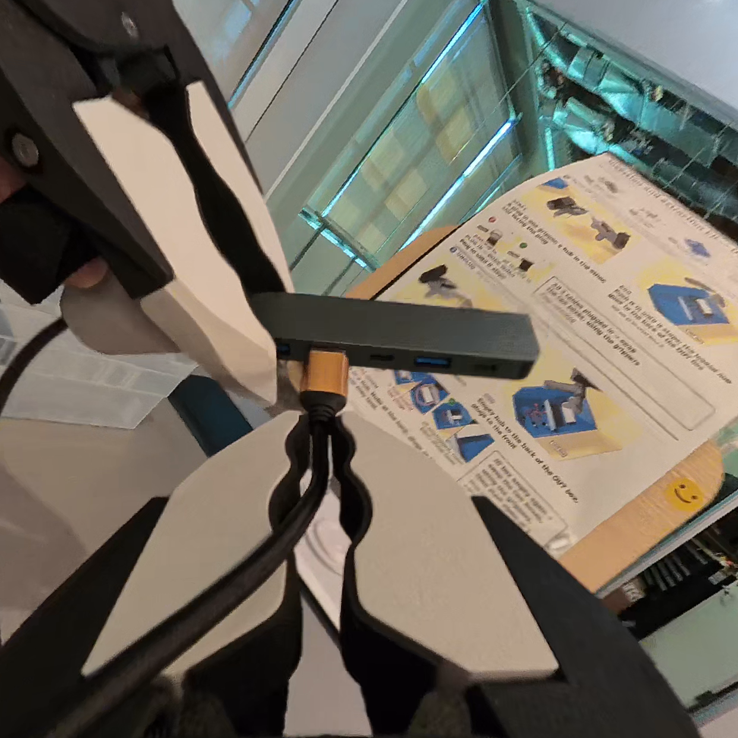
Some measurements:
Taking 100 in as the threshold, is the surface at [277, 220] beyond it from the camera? Yes.
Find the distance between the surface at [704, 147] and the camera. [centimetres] It's roughly 337.5 cm from the lens.
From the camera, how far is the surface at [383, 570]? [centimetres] The depth is 7.6 cm.
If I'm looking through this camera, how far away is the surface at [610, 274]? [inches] 18.5 in, roughly.
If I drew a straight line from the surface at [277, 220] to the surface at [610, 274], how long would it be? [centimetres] Estimated: 346.2 cm.
